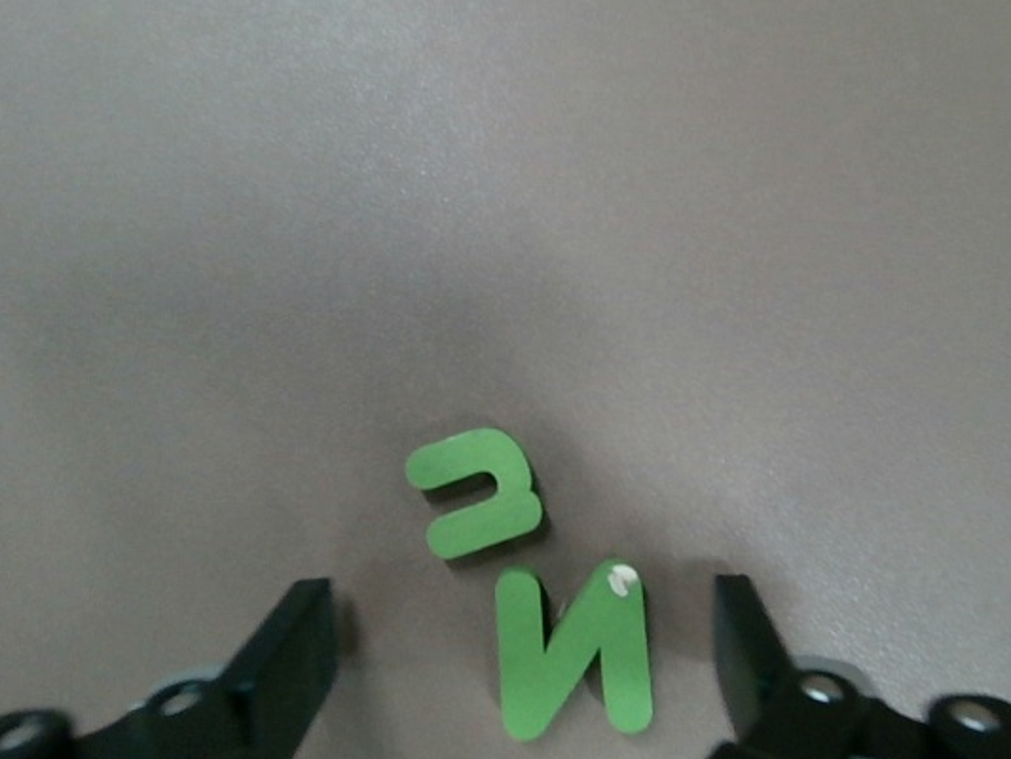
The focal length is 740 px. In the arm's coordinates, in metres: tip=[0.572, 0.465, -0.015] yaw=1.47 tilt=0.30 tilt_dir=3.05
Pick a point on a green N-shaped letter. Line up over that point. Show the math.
Green N-shaped letter: at (602, 627)
Spot straight below the gripper: (523, 598)
Gap right in the picture ≈ 0.016 m
Gap up in the picture ≈ -0.003 m
Picture right, in the arm's axes = (cos(yaw), sin(yaw)) = (cos(1.47), sin(1.47)) = (0.101, 0.995)
Picture up, in the arm's axes = (-sin(yaw), cos(yaw)) = (-0.995, 0.101)
Move = gap right · picture right + gap up · picture up = 0.016 · (0.101, 0.995) + (-0.003) · (-0.995, 0.101) = (0.005, 0.016) m
Target = tip + move = (0.572, 0.465) + (0.005, 0.016) = (0.577, 0.481) m
Length of the move = √(0.005² + 0.016²) = 0.017 m
Lined up already (within 0.02 m)? 0.017 < 0.02, so yes
